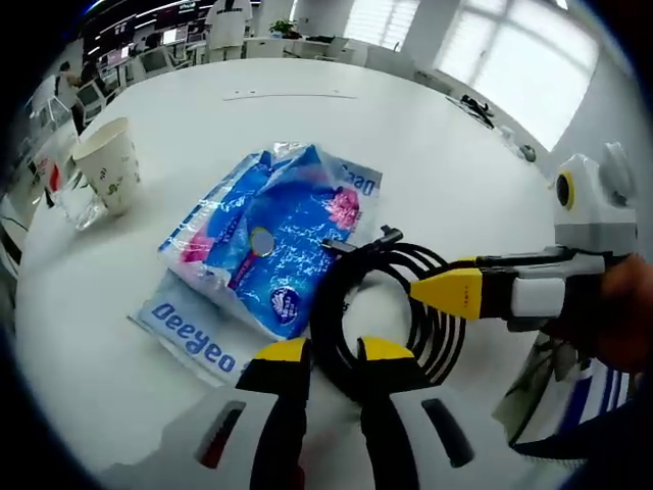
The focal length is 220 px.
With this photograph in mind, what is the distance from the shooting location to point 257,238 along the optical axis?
13.2 cm

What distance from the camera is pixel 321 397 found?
4.28 inches

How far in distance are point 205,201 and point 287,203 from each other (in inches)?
2.54

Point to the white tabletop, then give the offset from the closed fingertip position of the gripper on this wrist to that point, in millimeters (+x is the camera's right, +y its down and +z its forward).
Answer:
(306, 123), offset (-38, -232, 164)

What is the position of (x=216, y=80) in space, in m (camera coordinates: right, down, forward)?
(-0.309, -0.433, 0.385)

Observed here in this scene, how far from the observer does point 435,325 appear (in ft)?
0.474

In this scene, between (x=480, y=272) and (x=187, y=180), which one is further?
(x=187, y=180)

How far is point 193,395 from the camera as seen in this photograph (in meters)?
0.087

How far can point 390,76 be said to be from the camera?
894 mm

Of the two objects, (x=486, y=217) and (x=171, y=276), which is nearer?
(x=171, y=276)

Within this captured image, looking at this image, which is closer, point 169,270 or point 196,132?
point 169,270

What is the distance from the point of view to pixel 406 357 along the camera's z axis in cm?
8.2

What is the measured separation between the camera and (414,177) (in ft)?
0.871

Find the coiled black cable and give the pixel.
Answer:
(392,310)

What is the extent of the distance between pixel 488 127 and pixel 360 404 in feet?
4.900

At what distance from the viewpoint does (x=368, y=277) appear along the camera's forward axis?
165 mm

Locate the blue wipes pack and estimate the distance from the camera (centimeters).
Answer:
(270, 239), 14.1 centimeters

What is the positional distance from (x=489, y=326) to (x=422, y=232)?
0.401 feet

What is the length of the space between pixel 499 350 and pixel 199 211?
0.968 feet

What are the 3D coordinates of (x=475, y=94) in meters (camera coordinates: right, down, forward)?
(1.600, -1.673, 1.578)
